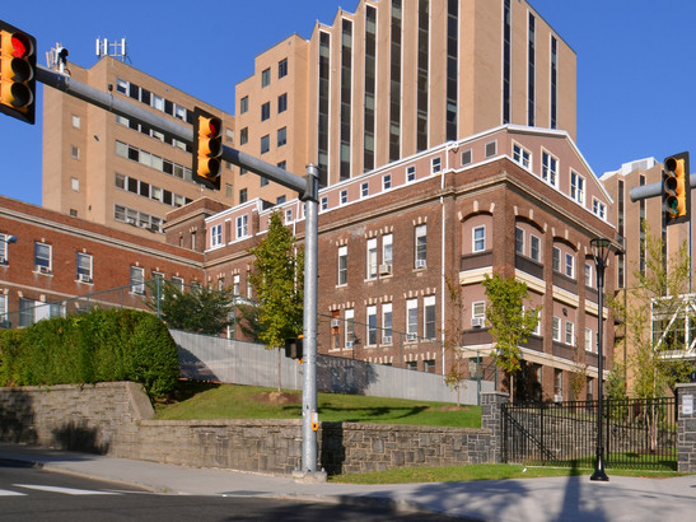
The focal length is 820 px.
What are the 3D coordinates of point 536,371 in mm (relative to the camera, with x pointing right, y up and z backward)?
(10449, -6107, -45298)

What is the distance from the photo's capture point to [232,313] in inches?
1274

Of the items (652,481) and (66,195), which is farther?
(66,195)

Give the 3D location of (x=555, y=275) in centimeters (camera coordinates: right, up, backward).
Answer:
(1225, -86, -4818)

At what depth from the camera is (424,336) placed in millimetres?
45362

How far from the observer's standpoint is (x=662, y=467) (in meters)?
23.1

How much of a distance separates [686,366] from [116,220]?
57.2 metres

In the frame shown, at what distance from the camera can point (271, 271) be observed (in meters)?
30.2

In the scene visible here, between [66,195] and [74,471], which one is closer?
[74,471]

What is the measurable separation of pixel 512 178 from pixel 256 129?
126 feet

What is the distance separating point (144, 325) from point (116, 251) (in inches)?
1309

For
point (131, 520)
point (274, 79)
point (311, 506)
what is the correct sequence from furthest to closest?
1. point (274, 79)
2. point (311, 506)
3. point (131, 520)

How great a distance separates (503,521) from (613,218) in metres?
49.0

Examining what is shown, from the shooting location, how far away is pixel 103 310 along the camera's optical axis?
94.8ft

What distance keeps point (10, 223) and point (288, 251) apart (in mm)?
27160

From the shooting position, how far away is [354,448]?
20958 millimetres

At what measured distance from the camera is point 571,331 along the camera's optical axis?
49.6 m

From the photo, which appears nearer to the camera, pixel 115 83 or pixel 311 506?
pixel 311 506

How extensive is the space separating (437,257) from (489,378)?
7589 mm

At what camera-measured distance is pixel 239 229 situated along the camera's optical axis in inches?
2468

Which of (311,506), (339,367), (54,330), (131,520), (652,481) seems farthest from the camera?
(339,367)

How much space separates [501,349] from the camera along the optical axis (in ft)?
122

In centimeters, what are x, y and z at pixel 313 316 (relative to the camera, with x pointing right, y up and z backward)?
(-78, -126, -1870)
